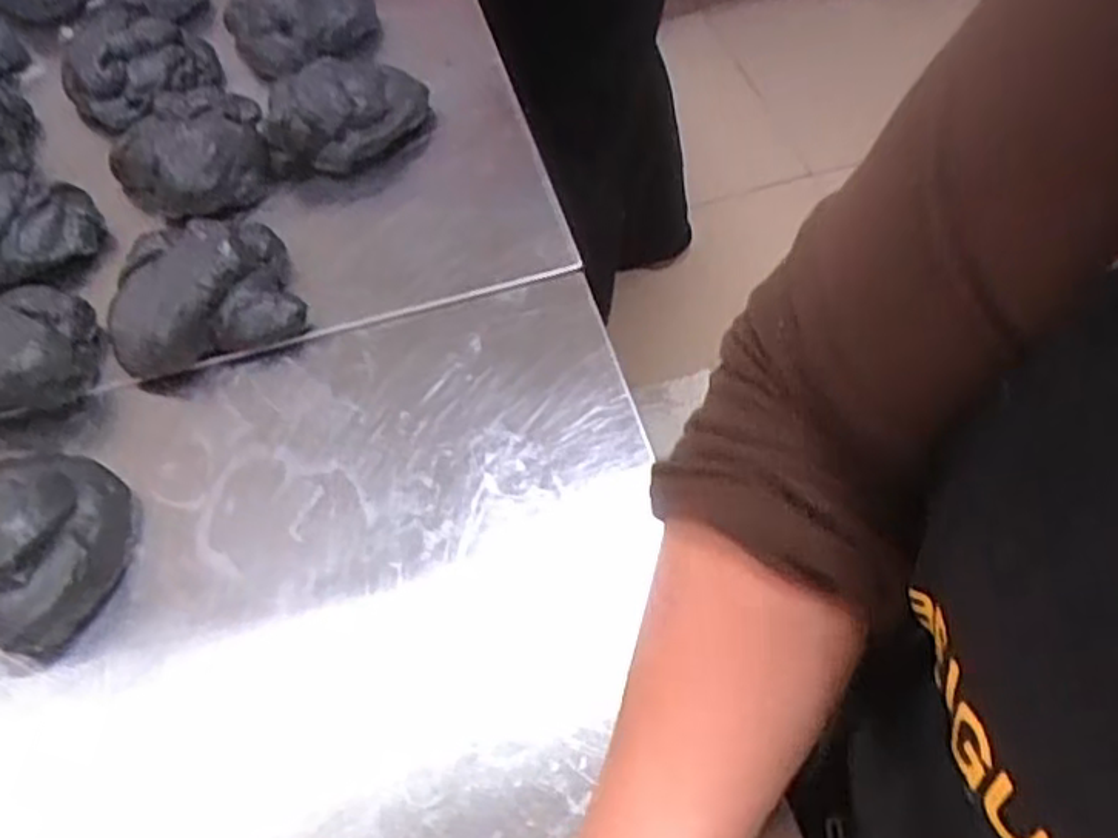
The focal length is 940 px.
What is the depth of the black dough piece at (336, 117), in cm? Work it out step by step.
Endpoints: (264, 118), (432, 118)
True size: about 10.8 cm
Size in the image = 432 - 264 = 168 px
Depth = focal length * true size / size in the image = 940 * 10.8 / 168 = 60.4 cm
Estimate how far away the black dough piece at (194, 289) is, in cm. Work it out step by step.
Endpoints: (107, 319), (290, 263)
True size: about 10.7 cm
Size in the image = sqrt((290 - 107)^2 + (319 - 263)^2) = 191 px
Depth = focal length * true size / size in the image = 940 * 10.7 / 191 = 52.7 cm
